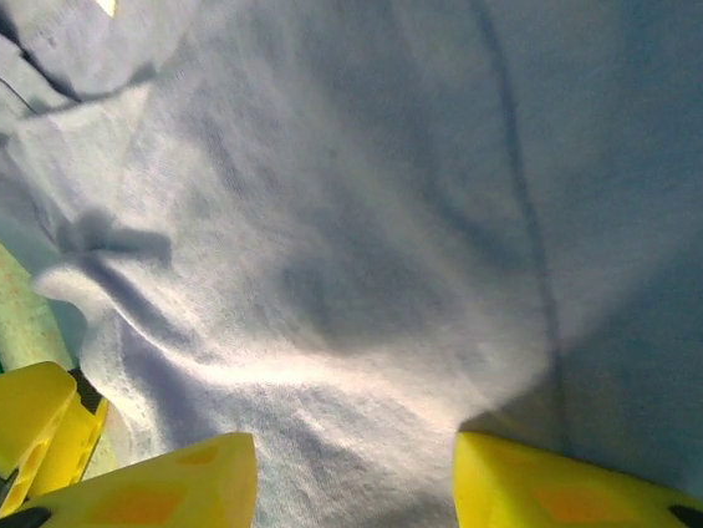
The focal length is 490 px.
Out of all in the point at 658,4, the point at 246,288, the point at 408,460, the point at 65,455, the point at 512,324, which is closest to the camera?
the point at 658,4

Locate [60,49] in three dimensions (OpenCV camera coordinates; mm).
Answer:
(-99, -73, 164)

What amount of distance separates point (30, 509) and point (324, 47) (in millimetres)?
88

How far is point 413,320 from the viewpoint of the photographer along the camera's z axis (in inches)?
3.80

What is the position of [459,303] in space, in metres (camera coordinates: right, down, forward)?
(0.020, 0.007, 0.090)

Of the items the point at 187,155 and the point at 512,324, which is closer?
the point at 512,324

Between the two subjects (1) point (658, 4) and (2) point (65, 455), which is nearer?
(1) point (658, 4)

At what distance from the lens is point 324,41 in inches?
3.68

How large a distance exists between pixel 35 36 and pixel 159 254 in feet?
0.31

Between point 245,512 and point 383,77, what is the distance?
0.267 feet

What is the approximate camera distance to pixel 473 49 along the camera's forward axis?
0.08 meters

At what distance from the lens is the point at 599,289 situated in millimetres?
73

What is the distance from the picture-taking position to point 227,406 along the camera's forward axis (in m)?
0.15

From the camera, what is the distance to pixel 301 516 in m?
0.13

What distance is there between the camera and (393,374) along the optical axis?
0.338ft

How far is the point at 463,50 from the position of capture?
0.08m

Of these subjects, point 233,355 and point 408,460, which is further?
point 233,355

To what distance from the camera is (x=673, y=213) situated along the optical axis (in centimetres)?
6.6

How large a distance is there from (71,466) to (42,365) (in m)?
0.06

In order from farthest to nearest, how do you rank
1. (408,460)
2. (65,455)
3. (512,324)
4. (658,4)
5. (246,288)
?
1. (65,455)
2. (246,288)
3. (408,460)
4. (512,324)
5. (658,4)

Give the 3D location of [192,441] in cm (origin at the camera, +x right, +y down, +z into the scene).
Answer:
(-5.2, 5.8, 15.7)

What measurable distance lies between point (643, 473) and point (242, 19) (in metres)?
0.12

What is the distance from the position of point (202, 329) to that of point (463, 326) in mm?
85
